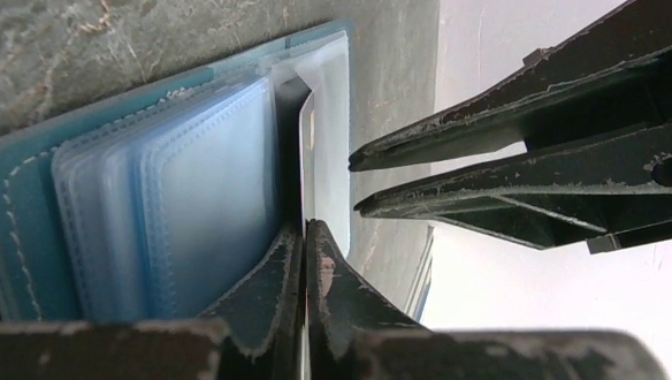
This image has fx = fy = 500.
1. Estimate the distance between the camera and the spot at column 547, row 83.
Its depth is about 13.9 centimetres.
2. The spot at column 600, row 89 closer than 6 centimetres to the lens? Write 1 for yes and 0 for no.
0
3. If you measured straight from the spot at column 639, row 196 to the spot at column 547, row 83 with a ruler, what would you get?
About 5.1 centimetres, straight-line.
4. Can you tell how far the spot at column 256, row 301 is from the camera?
8.6 centimetres, roughly.
